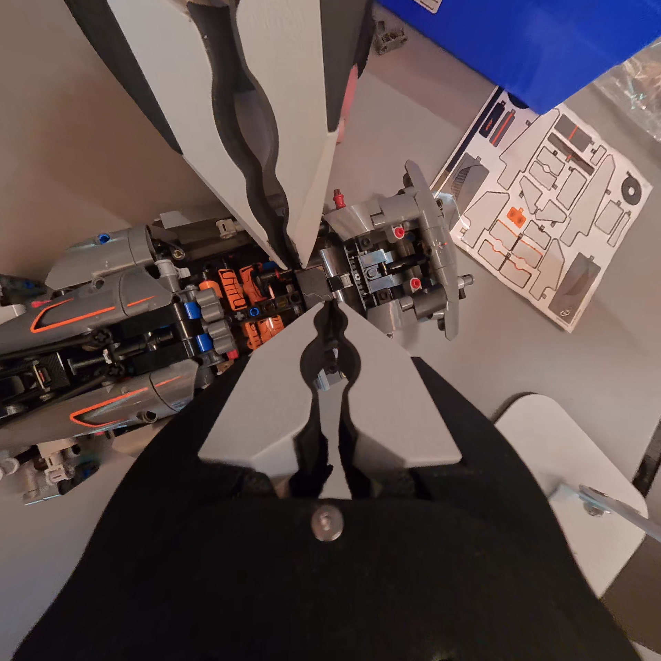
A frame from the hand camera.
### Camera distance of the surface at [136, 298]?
approx. 12.0 centimeters

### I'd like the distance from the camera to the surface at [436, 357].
approx. 20.9 centimeters

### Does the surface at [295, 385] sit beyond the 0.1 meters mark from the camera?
no

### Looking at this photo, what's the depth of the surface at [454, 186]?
approx. 20.8 centimeters

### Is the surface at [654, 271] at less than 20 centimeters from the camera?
no

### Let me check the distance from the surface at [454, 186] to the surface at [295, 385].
approx. 20.5 centimeters

